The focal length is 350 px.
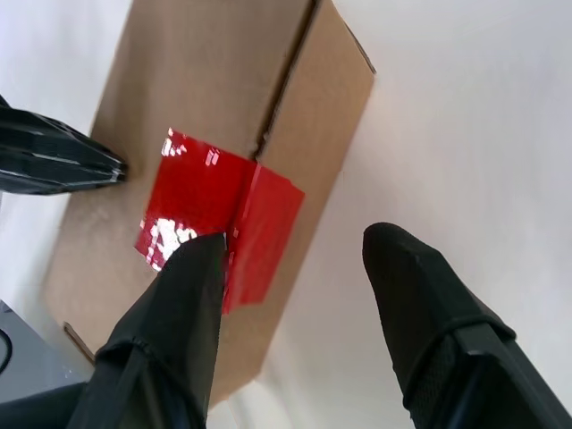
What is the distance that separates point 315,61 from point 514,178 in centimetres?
8.1

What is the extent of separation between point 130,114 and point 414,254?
12.4 cm

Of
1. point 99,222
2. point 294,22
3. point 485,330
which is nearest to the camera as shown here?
point 485,330

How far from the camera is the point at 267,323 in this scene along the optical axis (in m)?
0.161

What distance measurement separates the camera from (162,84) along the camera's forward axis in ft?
0.440

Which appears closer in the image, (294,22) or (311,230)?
(294,22)

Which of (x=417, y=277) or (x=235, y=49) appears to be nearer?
(x=417, y=277)

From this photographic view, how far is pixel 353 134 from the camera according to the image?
0.514ft

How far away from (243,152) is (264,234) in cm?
2.9

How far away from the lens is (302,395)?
16.2 cm

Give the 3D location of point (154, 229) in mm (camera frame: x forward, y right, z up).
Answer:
(126, -45, -5)

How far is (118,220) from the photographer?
14.3cm

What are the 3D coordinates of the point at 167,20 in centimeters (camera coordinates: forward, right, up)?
(13.3, -4.3, 7.4)

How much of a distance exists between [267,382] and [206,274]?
12.2 centimetres

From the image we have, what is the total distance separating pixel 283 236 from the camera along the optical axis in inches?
5.33

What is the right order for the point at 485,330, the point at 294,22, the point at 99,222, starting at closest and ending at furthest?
1. the point at 485,330
2. the point at 294,22
3. the point at 99,222

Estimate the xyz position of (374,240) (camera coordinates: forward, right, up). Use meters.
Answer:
(0.095, 0.025, -0.007)

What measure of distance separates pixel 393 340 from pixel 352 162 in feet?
0.314

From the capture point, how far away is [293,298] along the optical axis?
0.550 ft

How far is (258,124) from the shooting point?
108 mm

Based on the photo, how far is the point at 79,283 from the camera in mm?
156

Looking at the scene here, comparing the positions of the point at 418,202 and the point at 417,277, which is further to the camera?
the point at 418,202
